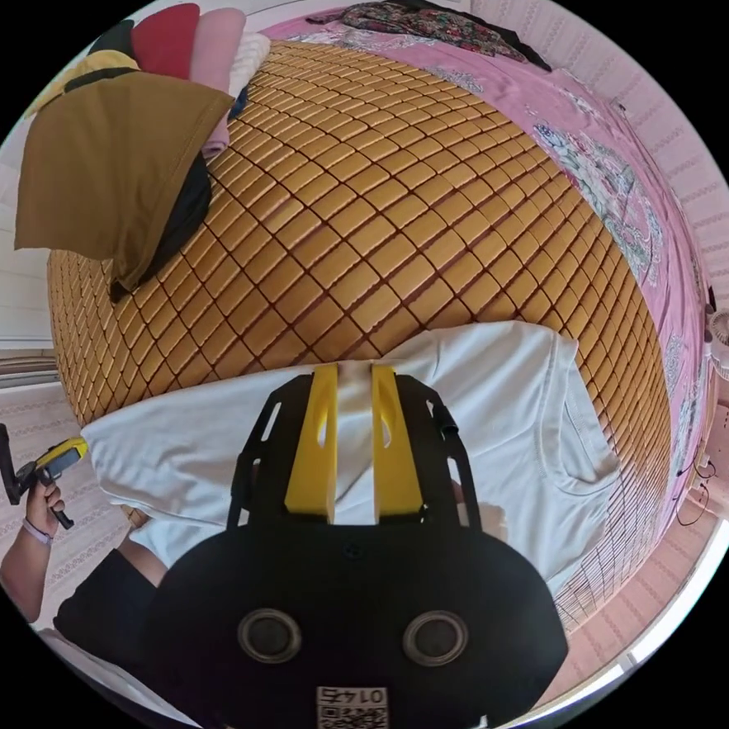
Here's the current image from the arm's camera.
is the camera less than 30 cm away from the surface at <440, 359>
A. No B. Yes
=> B
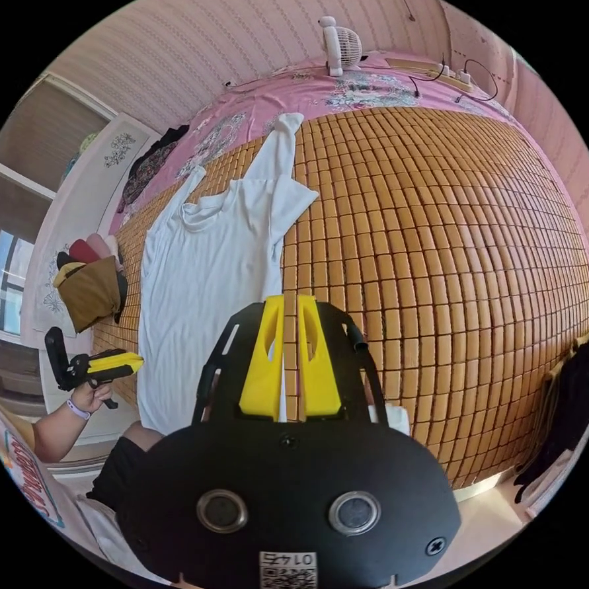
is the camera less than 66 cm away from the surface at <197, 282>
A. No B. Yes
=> B
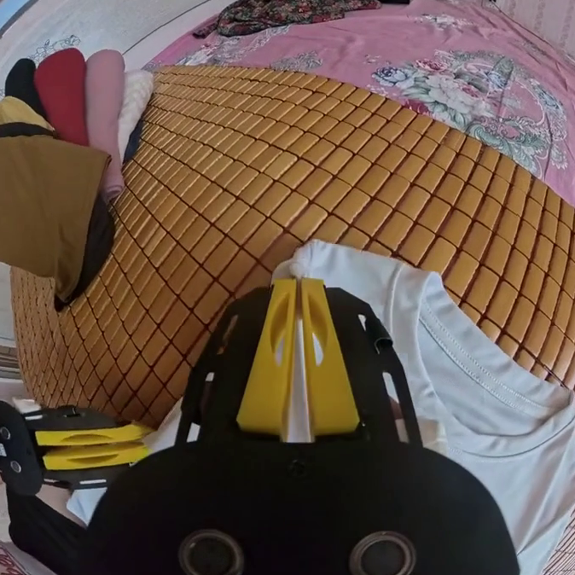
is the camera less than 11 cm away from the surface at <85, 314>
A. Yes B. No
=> B
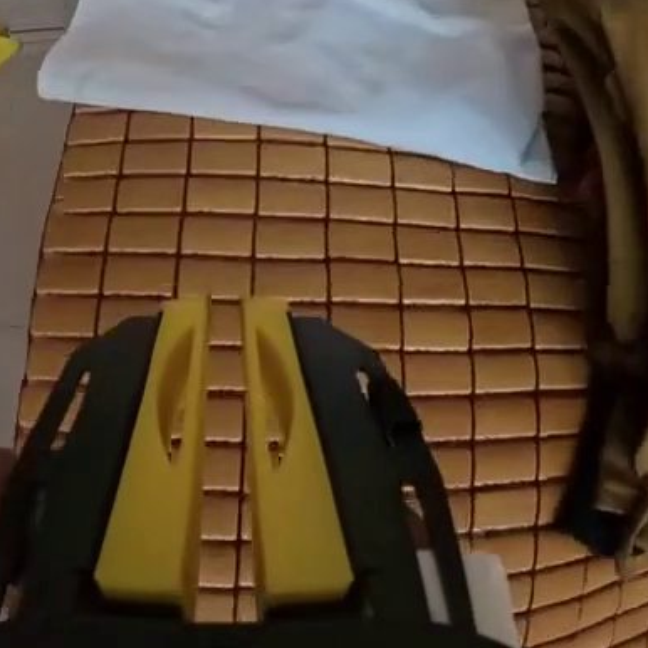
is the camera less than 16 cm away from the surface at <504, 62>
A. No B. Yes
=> A
